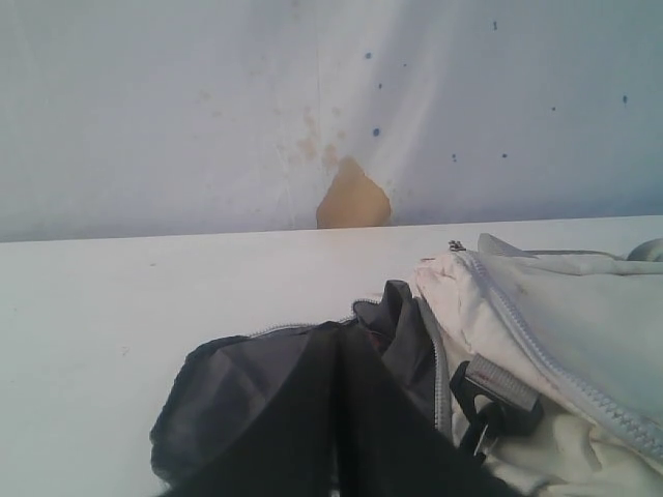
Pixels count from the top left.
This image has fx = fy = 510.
<question>Which has the lower depth value, the black clip seen at (497,399) or the point at (57,213)?
A) the point at (57,213)
B) the black clip seen at (497,399)</question>
<answer>B) the black clip seen at (497,399)</answer>
<question>Can you tell how far the bag seen at (558,311) is from the camera?
A) 20 cm
B) 61 cm
C) 107 cm
D) 34 cm</question>
<answer>D) 34 cm</answer>
<question>What's the depth to the point at (573,69)?
A) 42 cm
B) 69 cm</question>
<answer>B) 69 cm</answer>
<question>Distance of the point at (582,450) from the lens?
A) 28 cm
B) 50 cm
C) 15 cm
D) 90 cm</question>
<answer>A) 28 cm</answer>
<question>Let me know the depth of the point at (582,430).
A) 15 cm
B) 28 cm</question>
<answer>B) 28 cm</answer>
<question>Quick one: the point at (439,212) or the point at (22,315), which is farther out from the camera?
A) the point at (22,315)
B) the point at (439,212)</question>
<answer>B) the point at (439,212)</answer>
<question>Report the point-to-point distance between the black clip seen at (497,399) and the bag seen at (558,311).
A) 9 cm
B) 29 cm
C) 5 cm
D) 16 cm</question>
<answer>A) 9 cm</answer>
<question>What is the distance between the camera and the point at (41,128)?
A) 38 cm
B) 73 cm</question>
<answer>B) 73 cm</answer>
